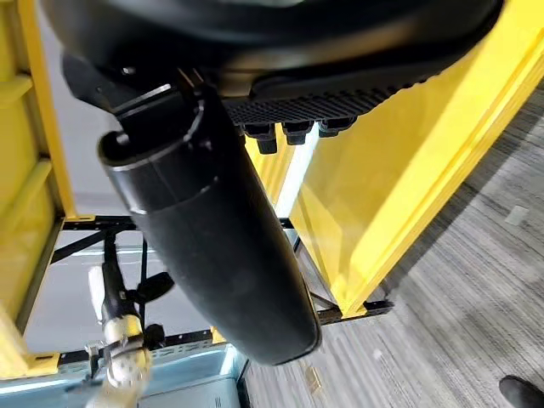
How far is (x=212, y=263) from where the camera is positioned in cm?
6.2

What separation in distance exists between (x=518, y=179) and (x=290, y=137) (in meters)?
0.672

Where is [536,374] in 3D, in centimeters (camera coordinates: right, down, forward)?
(54.1, 33.0, 50.8)

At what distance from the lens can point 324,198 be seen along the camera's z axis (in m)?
0.699

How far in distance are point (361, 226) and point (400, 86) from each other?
52.7 cm

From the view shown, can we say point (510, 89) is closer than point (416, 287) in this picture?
Yes

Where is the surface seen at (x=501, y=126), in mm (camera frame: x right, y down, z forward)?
(347, -130, 385)

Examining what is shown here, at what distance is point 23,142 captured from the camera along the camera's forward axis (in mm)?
366

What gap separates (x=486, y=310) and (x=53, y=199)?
0.943 metres

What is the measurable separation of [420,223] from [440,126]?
0.171 m

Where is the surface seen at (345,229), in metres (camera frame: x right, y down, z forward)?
(0.176, 0.039, 0.607)

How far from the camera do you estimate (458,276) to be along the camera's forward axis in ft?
2.138

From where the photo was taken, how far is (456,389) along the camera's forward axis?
643 mm

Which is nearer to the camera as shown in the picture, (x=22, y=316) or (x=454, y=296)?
(x=22, y=316)

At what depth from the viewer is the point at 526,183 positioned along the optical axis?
54.0 cm

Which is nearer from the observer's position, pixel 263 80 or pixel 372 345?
pixel 263 80

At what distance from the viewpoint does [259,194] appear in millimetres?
67

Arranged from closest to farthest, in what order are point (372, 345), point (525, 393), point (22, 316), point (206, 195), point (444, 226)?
point (206, 195) < point (22, 316) < point (525, 393) < point (444, 226) < point (372, 345)

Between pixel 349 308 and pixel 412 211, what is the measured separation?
246 millimetres

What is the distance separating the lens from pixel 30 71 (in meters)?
0.353

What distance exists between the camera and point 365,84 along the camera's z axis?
64 millimetres

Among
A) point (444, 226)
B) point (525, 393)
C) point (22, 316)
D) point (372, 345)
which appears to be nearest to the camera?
point (22, 316)

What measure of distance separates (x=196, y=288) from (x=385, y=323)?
0.936m
